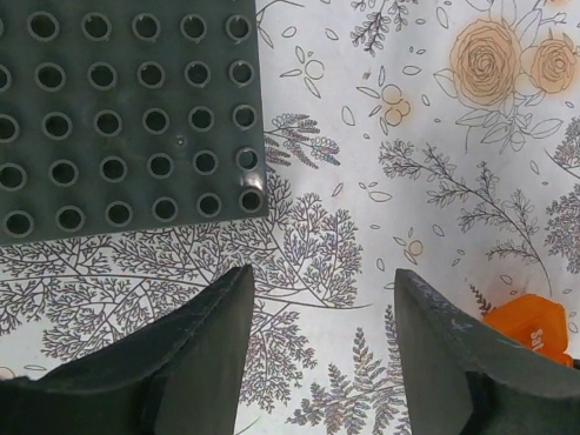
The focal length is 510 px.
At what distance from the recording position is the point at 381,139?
0.222m

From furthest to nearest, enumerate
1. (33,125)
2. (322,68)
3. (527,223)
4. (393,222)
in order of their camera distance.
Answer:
(527,223) → (393,222) → (322,68) → (33,125)

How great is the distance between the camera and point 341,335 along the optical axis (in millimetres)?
234

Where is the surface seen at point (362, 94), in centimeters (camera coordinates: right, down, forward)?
(3.2, -5.3, 21.6)

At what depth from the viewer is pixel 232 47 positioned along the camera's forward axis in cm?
19.2

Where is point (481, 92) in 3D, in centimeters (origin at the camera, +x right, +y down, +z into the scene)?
(9.1, -5.9, 23.2)

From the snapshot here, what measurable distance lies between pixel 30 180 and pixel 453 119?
0.577ft

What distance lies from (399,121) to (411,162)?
0.065ft

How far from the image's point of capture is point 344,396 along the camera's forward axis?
24.1 centimetres

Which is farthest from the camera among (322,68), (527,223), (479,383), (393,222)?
(527,223)

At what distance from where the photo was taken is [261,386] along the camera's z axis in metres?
0.228

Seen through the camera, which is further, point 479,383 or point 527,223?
point 527,223

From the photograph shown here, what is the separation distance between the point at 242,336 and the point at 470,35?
0.174 m

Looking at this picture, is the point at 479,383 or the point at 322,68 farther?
the point at 322,68

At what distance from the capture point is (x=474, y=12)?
22.4cm

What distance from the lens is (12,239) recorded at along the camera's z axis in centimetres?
17.9

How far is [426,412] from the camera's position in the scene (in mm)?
100

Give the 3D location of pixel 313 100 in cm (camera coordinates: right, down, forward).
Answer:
(1.0, -4.9, 21.1)

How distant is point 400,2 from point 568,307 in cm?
18.8

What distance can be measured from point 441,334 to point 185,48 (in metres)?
0.143

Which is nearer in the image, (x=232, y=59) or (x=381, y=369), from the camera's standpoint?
(x=232, y=59)

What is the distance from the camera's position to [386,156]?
22.5 centimetres

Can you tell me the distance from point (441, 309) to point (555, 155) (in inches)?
7.29
